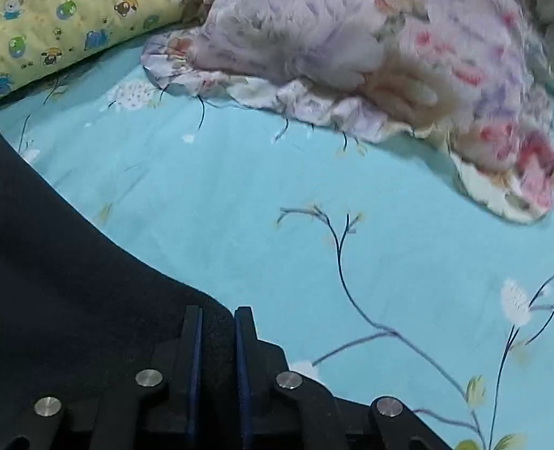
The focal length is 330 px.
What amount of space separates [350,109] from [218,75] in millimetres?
145

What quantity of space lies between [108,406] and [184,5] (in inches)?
17.67

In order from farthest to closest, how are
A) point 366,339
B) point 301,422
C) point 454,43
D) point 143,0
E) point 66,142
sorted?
point 143,0 > point 66,142 > point 454,43 > point 366,339 > point 301,422

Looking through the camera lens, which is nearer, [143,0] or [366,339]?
[366,339]

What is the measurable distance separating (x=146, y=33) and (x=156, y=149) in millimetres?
243

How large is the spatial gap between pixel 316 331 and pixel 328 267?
42mm

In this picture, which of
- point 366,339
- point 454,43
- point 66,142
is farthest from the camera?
point 66,142

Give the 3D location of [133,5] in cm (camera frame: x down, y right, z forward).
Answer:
(-27.8, -16.5, 31.5)

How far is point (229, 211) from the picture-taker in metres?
0.231

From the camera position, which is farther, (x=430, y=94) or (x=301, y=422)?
(x=430, y=94)

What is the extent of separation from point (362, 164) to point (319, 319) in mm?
129

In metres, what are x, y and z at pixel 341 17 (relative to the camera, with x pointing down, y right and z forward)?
(-0.189, 0.068, 0.258)

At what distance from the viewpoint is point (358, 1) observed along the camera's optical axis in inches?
9.88

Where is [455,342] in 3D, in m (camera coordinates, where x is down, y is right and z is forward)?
(0.069, 0.113, 0.173)

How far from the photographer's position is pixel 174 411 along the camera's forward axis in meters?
0.064

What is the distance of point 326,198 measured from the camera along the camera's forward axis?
0.775 ft

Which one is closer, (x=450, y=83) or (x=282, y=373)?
(x=282, y=373)

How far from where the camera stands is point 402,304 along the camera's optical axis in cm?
18.9

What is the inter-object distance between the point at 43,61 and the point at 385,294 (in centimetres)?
43.6

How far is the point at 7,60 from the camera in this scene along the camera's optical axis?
0.253 metres

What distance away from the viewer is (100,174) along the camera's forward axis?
256mm

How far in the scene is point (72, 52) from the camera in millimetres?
313

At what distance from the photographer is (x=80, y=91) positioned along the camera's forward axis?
0.329m
